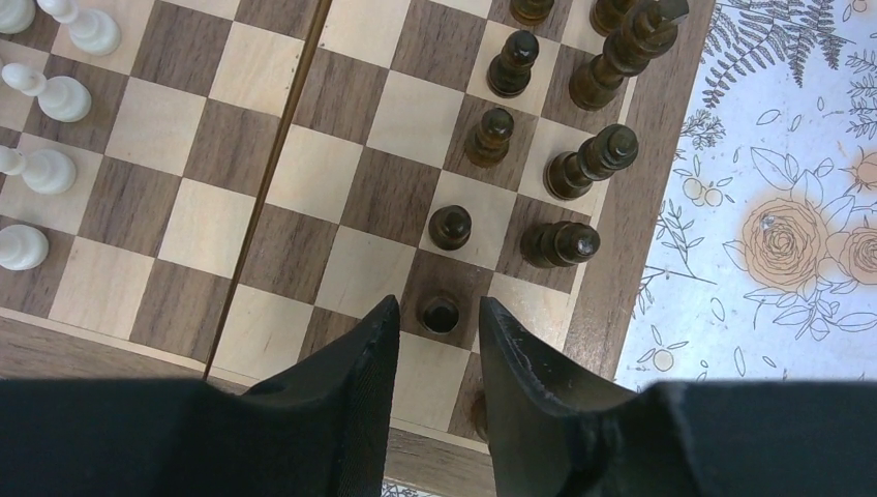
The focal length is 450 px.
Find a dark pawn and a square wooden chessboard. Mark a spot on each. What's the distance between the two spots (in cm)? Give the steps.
Dark pawn: at (513, 62), depth ≈ 14.7 cm
Square wooden chessboard: at (263, 147), depth ≈ 16.3 cm
Difference across the image ≈ 9.2 cm
Depth difference = 16.3 - 14.7 = 1.6 cm
Straight-line distance = √(difference across the image² + depth difference²) = √(9.2² + 1.6²) = 9.3 cm
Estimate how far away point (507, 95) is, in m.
0.166
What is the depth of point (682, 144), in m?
0.199
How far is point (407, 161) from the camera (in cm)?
16.6
